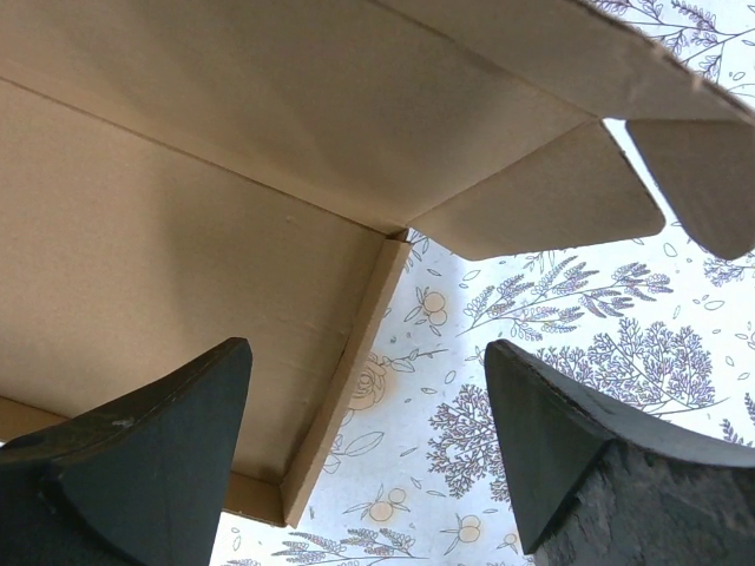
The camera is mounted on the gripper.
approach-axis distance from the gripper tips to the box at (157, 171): 9.9cm.
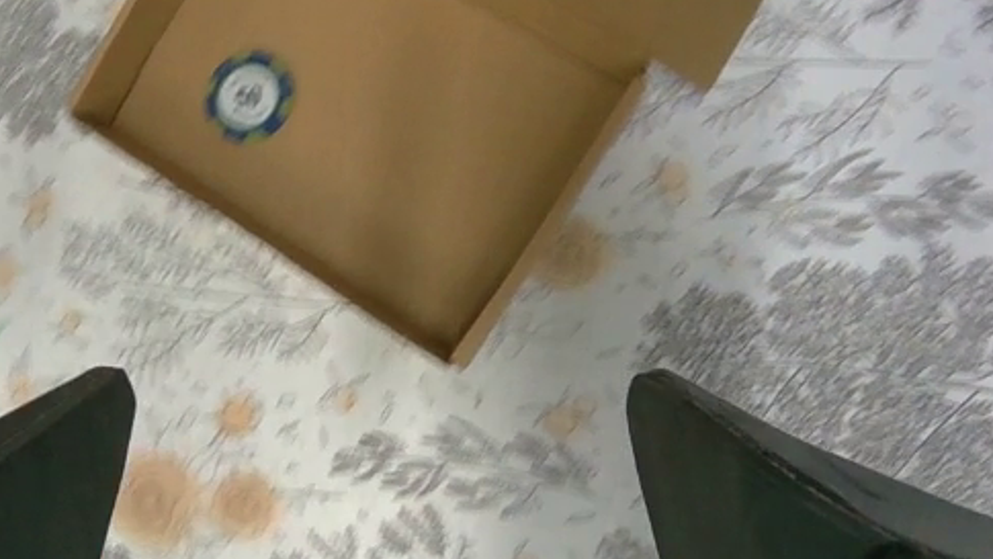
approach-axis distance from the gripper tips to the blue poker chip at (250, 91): 23.0cm.
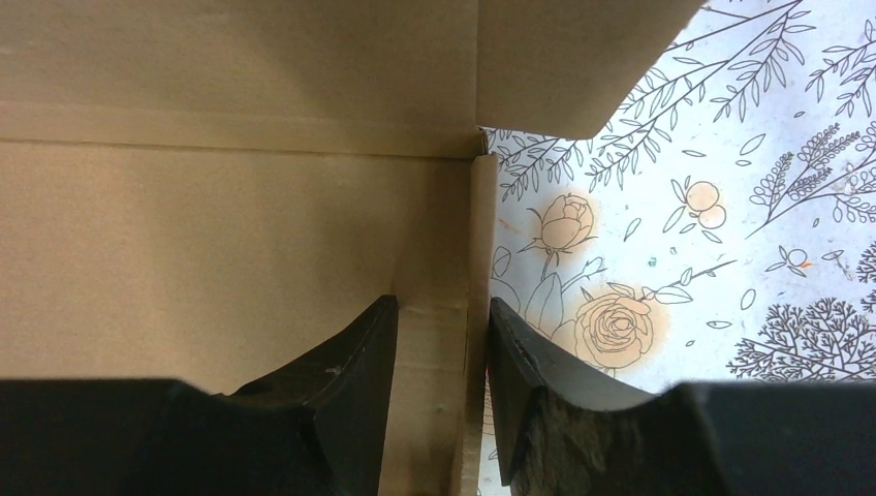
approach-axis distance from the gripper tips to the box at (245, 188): 3.4cm.
